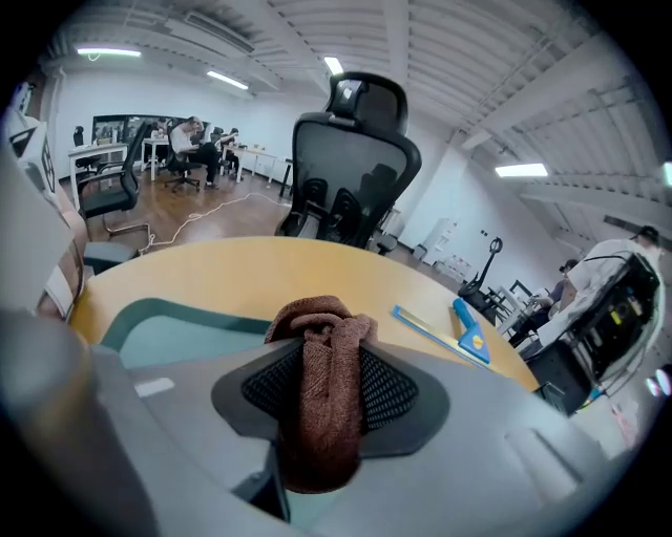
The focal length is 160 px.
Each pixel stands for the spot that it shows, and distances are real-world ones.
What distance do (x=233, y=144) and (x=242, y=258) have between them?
15.411 feet

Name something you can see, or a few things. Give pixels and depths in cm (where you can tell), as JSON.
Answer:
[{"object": "tray", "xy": [179, 329]}, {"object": "cloth", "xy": [314, 315], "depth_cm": 10.8}]

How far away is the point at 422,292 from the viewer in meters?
0.341

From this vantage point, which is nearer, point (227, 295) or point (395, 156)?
point (227, 295)

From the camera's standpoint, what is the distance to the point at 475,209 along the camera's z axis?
2.854 metres

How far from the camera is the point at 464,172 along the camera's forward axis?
8.538ft

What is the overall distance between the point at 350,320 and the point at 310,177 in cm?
68.2

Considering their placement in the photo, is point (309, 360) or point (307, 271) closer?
point (309, 360)

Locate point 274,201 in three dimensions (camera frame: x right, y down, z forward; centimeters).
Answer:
(-114.3, -120.0, 284.2)

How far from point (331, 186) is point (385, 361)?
25.62 inches

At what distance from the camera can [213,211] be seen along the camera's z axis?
176.5 cm

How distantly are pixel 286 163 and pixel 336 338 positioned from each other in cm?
379.9

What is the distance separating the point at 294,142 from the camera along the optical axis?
57.6 centimetres

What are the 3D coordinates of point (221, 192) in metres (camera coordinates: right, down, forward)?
(-1.991, -1.267, 2.319)

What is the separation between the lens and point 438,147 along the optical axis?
2.584m

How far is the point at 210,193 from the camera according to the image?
2149 mm

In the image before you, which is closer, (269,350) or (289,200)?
(269,350)

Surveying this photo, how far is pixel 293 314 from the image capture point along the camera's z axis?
0.364 ft
